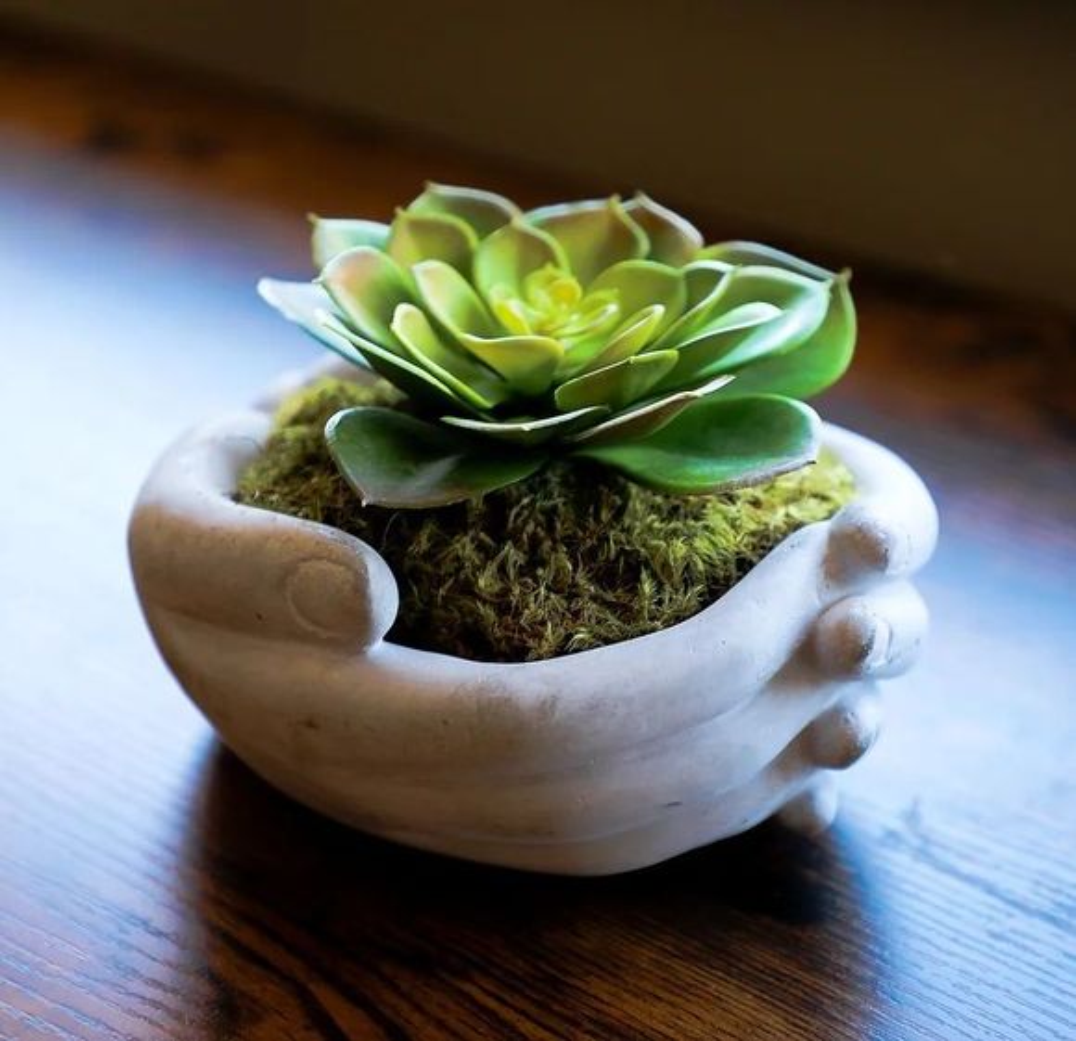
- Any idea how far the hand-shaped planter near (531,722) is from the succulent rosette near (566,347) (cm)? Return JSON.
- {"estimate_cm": 8.4}
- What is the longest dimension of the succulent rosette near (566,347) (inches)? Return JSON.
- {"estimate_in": 4.9}
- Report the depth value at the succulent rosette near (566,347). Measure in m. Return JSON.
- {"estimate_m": 0.508}
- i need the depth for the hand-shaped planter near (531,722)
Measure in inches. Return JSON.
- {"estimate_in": 18.6}
